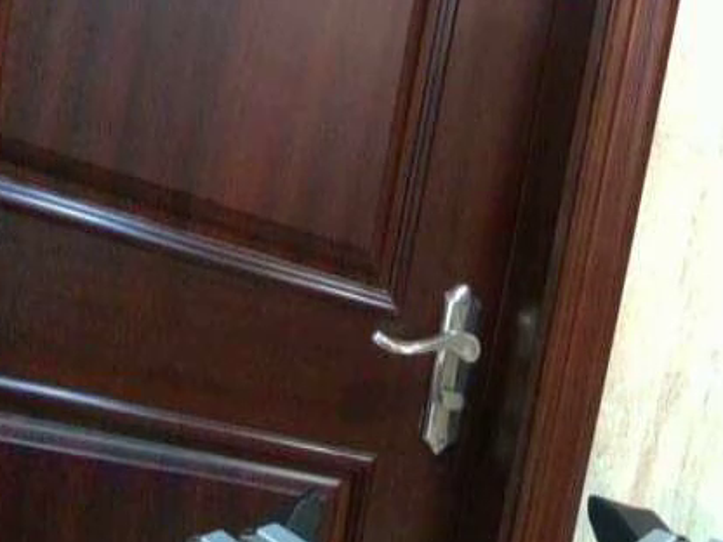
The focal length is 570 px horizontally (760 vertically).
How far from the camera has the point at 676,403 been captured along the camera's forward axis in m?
0.62

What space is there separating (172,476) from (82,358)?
13.3 centimetres

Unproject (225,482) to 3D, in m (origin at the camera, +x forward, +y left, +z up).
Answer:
(0.657, 0.154, -0.181)

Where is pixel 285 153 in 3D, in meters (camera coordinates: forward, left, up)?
(0.641, 0.080, 0.096)

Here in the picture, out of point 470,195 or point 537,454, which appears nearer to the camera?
point 537,454

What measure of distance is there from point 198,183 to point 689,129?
1.773 ft

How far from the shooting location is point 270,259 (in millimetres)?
644

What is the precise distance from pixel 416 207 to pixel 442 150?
5.9cm

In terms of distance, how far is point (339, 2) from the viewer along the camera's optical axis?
0.64 meters

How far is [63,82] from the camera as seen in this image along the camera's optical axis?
0.61 m

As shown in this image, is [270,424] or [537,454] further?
[270,424]

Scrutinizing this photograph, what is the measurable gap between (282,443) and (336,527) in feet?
0.34

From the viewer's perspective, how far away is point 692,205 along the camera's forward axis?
0.61m

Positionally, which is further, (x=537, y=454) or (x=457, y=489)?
(x=457, y=489)

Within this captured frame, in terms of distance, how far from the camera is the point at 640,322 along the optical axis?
23.88 inches

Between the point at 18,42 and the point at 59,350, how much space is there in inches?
8.99

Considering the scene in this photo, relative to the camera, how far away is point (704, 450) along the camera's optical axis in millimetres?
630

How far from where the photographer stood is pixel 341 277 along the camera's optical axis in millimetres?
660

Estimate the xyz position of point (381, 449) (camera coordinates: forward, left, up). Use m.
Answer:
(0.678, -0.025, -0.161)

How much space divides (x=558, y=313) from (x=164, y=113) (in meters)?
0.44

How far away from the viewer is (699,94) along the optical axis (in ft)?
1.99
